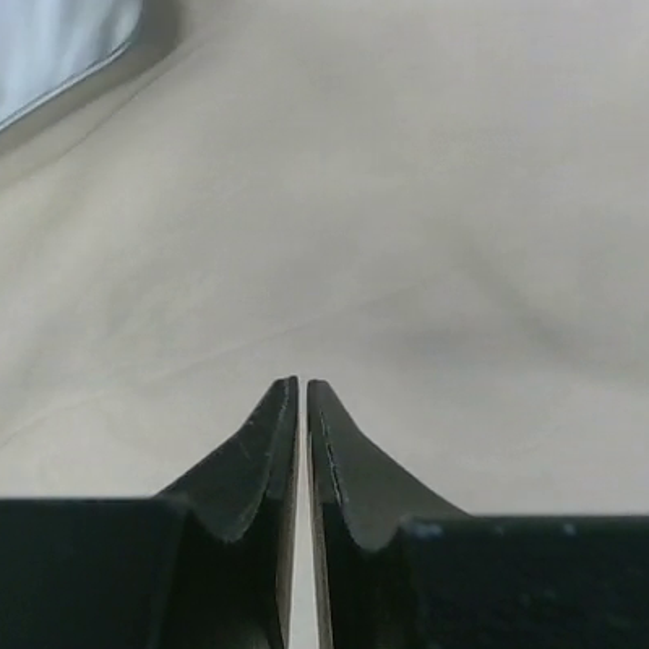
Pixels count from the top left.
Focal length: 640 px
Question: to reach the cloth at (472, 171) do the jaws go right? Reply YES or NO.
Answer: YES

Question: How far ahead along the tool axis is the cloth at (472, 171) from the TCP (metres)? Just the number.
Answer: 0.050

